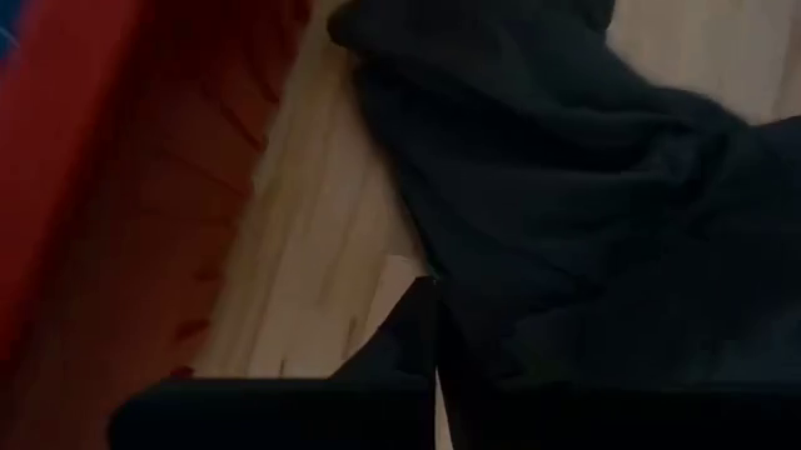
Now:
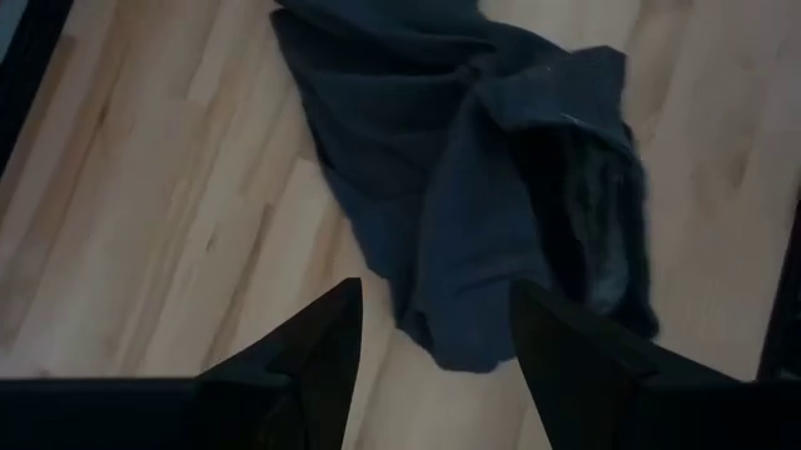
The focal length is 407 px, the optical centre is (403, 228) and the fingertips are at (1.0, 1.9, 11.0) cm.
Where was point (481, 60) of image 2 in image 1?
[680, 144]
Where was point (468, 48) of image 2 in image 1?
[653, 127]
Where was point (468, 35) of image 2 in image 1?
[651, 111]
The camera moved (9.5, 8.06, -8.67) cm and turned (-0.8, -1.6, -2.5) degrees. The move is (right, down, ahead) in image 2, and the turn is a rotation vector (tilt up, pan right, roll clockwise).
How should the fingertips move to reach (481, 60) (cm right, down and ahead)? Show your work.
Same point in image 1: (680, 144)
Lens distortion: small
Corrected for the turn = (680, 144) rotated by (0.8, 1.6, 2.5) degrees = (701, 149)
Disparity in x = 701 − 481 = 220 px
Pixels from centre = 701 − 403 = 298 px
Depth = (focal length × move right − pixels from centre × move ahead) ÷ disparity = (407 × 9.5 − 298 × (-8.67)) ÷ 220 = (3866.5 − (-2583.66)) ÷ 220 = 6450.16 ÷ 220 = 29.3 cm
Right of the camera = (x − centre x) × depth ÷ focal length = (481 − 403) × 29.3 ÷ 407 = 5.6 cm
Down from the camera = (y − centre y) × depth ÷ focal length = (60 − 228) × 29.3 ÷ 407 = -12.1 cm
From the fingertips = (right, down, depth) − fingertips = (5.6, -12.1, 29.3) − (1.0, 1.9, 11.0) = (4.6, -14.0, 18.3) cm
Between the fingers? no
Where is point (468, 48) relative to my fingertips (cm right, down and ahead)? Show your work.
Same point in image 1: (653, 127)
Lens distortion: small
Corrected for the turn = (653, 127) rotated by (0.8, 1.6, 2.5) degrees = (674, 131)
Disparity in x = 674 − 468 = 206 px
Pixels from centre = 674 − 403 = 271 px
Depth = (focal length × move right − pixels from centre × move ahead) ÷ disparity = (407 × 9.5 − 271 × (-8.67)) ÷ 206 = (3866.5 − (-2349.57)) ÷ 206 = 6216.07 ÷ 206 = 30.2 cm
Right of the camera ≈ 4.9 cm
Down from the camera ≈ -13.5 cm
From the fingertips = (right, down, depth) − fingertips = (4.9, -13.5, 30.2) − (1.0, 1.9, 11.0) = (3.9, -15.4, 19.2) cm
Between the fingers? no
